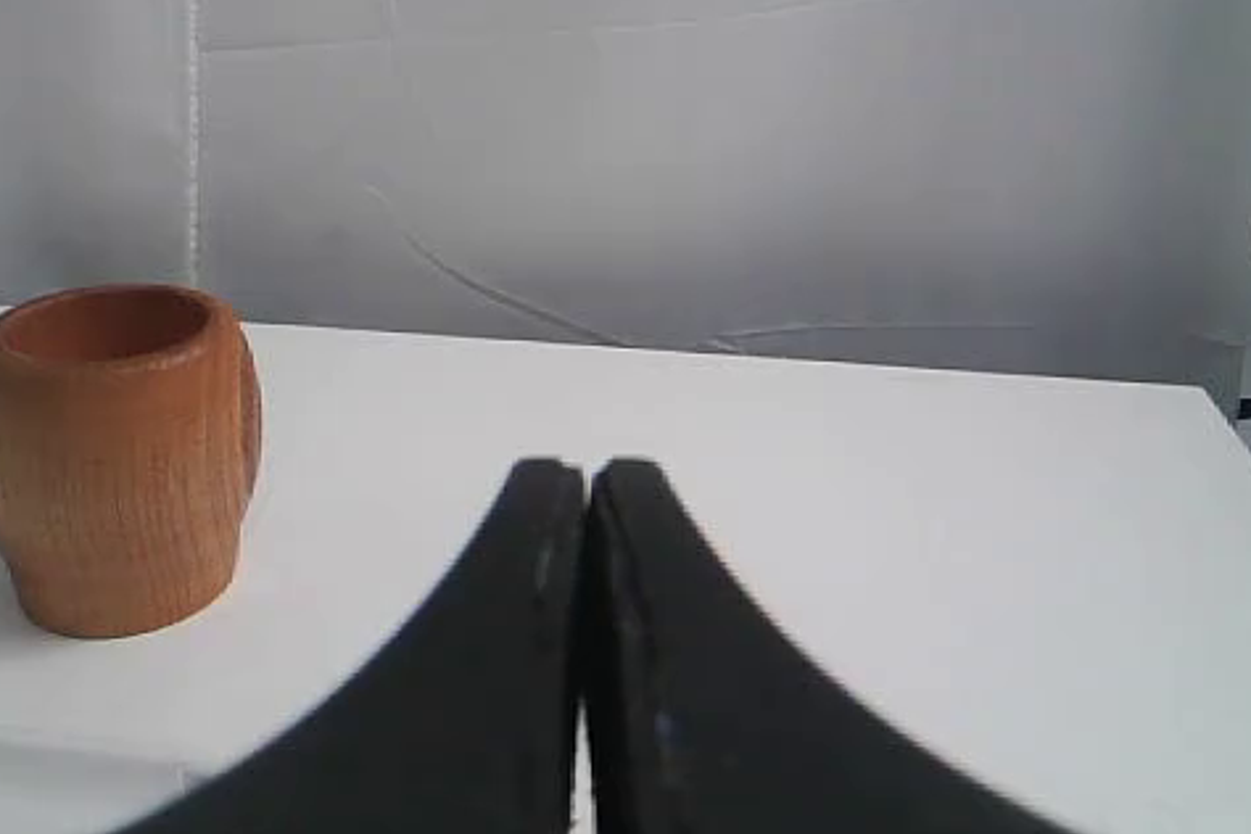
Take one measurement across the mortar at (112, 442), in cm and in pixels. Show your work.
Actual size ~ 13.4 cm
Edge pixels: (112, 286), (112, 637)
Apparent size = 637 - 286 = 351 px
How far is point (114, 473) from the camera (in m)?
0.451
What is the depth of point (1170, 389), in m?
0.695
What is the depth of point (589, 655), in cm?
10.2
